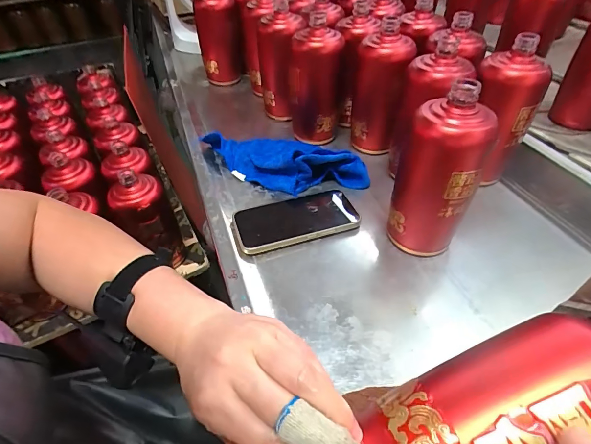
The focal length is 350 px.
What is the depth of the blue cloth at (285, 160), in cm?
52.6
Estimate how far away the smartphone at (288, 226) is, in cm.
45.3
